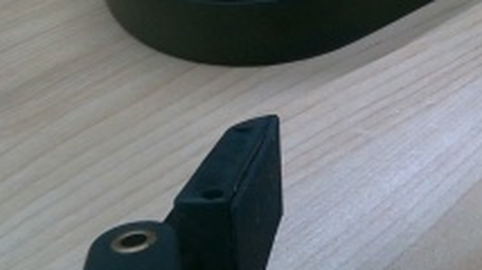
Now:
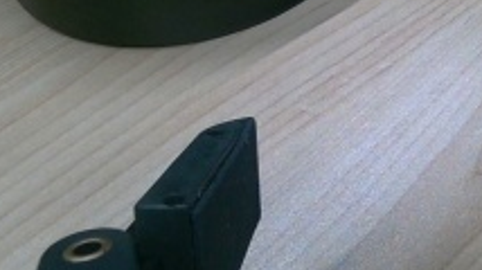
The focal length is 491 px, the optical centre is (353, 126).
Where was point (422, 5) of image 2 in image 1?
[466, 52]
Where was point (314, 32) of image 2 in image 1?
[370, 66]
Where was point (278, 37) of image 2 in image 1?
[338, 67]
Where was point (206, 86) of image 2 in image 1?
[273, 104]
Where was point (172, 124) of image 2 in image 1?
hidden
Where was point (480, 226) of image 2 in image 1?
out of view
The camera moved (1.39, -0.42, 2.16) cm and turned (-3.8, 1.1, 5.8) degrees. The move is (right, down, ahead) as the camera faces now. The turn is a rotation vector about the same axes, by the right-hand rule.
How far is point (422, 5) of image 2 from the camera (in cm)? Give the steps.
In image 1: (466, 52)
Lens distortion: small
With the camera's turn undone = (466, 52) rotated by (3.8, -1.1, -5.8) degrees = (448, 8)
Disparity in x = 448 - 422 = 26 px
Pixels from centre = 448 - 353 = 95 px
Depth = (focal length · move right - pixels from centre · move ahead) / disparity = (491 · 1.39 - 95 · 2.16) / 26 = (682.49 - 205.2) / 26 = 477.29 / 26 = 18.4 cm
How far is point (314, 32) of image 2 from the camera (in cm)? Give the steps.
In image 1: (370, 66)
Lens distortion: small
With the camera's turn undone = (370, 66) rotated by (3.8, -1.1, -5.8) degrees = (353, 32)
Disparity in x = 353 - 314 = 39 px
Pixels from centre = 353 - 353 = 0 px
Depth = (focal length · move right - pixels from centre · move ahead) / disparity = (491 · 1.39 - 0 · 2.16) / 39 = (682.49 - 0) / 39 = 682.49 / 39 = 17.5 cm
